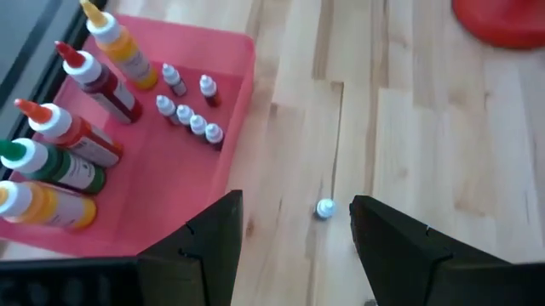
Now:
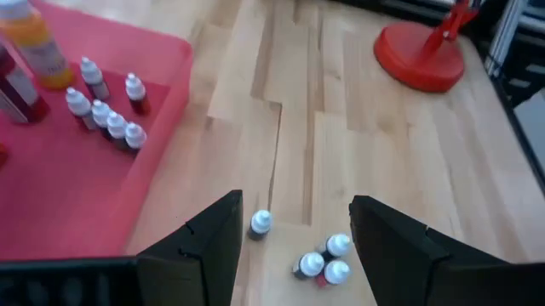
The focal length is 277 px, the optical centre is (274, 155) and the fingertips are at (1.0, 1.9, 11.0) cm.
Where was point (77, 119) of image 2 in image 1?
[166, 118]
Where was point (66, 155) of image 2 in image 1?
[162, 149]
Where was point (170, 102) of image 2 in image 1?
[240, 99]
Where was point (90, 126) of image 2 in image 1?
[176, 122]
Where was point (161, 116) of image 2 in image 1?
[235, 114]
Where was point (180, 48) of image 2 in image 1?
[242, 42]
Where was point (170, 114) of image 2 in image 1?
[241, 108]
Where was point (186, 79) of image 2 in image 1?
[250, 72]
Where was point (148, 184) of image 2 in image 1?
[228, 170]
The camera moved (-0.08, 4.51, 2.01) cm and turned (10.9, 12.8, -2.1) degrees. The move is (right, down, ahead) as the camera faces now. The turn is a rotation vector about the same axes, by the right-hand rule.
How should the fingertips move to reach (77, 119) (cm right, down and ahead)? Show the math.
Match in image 1: (166, 118)
Lens distortion: small
Without the rotation = (166, 118) rotated by (-10.9, -12.8, 2.1) degrees = (89, 164)
Disparity in y = 164 − 119 = 45 px
Pixels from centre = 164 − 155 = 9 px
Depth = (focal length × move down − pixels from centre × move ahead) / disparity = (277 × 4.51 − 9 × 2.01) / 45 = (1249.27 − 18.09) / 45 = 1231.18 / 45 = 27.4 cm
Right of the camera ≈ -19.8 cm
Down from the camera ≈ -3.6 cm
From the fingertips = (right, down, depth) − fingertips = (-19.8, -3.6, 27.4) − (1.0, 1.9, 11.0) = (-20.8, -5.5, 16.4) cm
If I closed now, would that point be between the fingertips? no
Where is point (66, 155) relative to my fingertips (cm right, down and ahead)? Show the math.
Match in image 1: (162, 149)
Lens distortion: small
Without the rotation = (162, 149) rotated by (-10.9, -12.8, 2.1) degrees = (78, 199)
Disparity in y = 199 − 155 = 44 px
Pixels from centre = 199 − 155 = 44 px
Depth = (focal length × move down − pixels from centre × move ahead) / disparity = (277 × 4.51 − 44 × 2.01) / 44 = (1249.27 − 88.44) / 44 = 1160.83 / 44 = 26.4 cm
Right of the camera ≈ -20.1 cm
Down from the camera ≈ 0.0 cm
From the fingertips = (right, down, depth) − fingertips = (-20.1, 0.0, 26.4) − (1.0, 1.9, 11.0) = (-21.1, -1.9, 15.4) cm
If I closed now, would that point be between the fingertips? no
